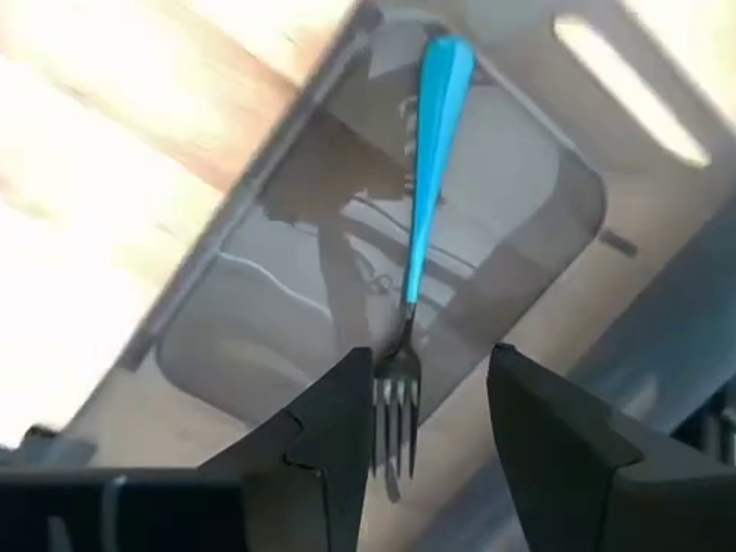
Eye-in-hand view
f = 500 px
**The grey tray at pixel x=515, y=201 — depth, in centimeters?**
19.5

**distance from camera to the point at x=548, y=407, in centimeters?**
7.5

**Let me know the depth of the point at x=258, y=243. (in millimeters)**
193

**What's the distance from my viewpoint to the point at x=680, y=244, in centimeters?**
20.8

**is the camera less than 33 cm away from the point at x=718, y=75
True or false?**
true

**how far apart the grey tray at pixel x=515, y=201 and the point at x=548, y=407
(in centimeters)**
13.4

